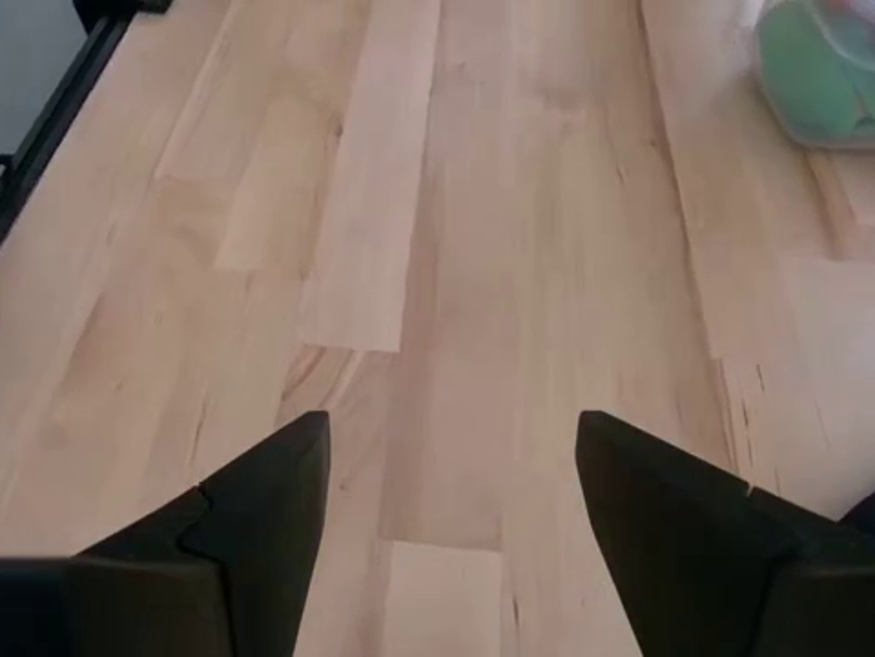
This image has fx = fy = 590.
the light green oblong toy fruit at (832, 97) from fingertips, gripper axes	right: 21.3cm, up: 6.3cm, forward: 23.8cm
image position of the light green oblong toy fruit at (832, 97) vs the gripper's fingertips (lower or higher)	higher
